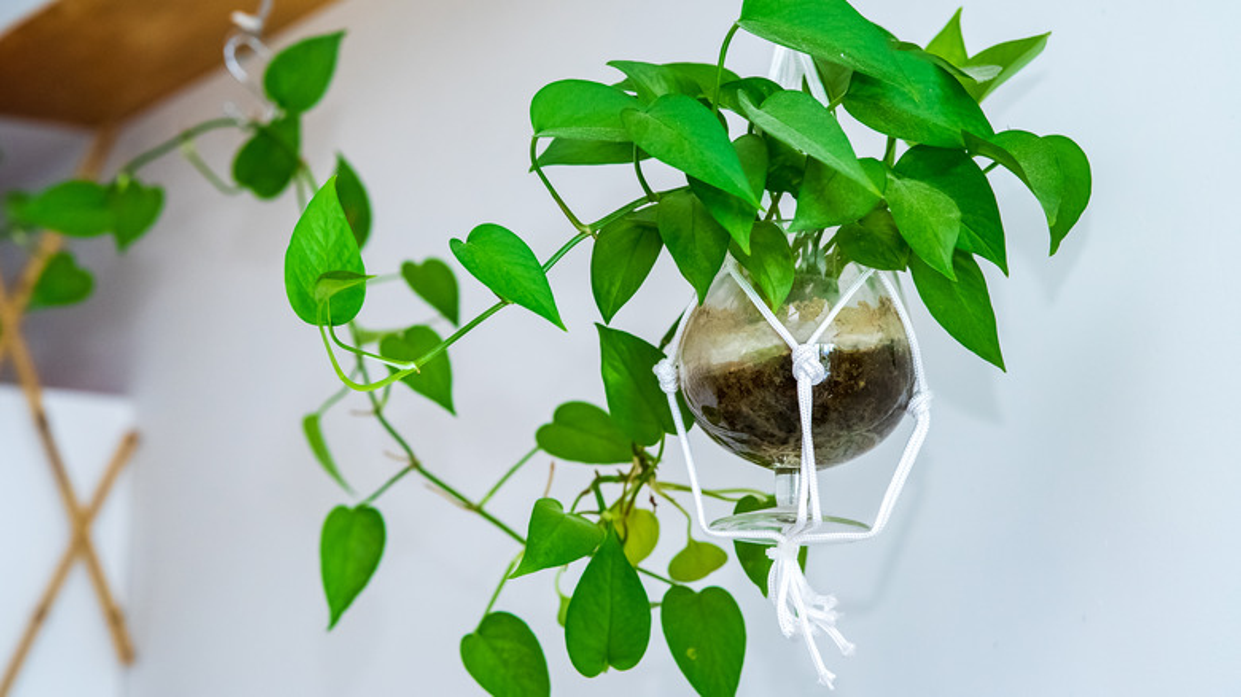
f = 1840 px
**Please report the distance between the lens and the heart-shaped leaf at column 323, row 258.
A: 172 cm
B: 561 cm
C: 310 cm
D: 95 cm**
D: 95 cm

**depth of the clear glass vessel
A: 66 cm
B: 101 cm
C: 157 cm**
B: 101 cm

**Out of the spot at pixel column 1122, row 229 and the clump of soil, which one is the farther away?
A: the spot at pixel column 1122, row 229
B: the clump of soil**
A: the spot at pixel column 1122, row 229

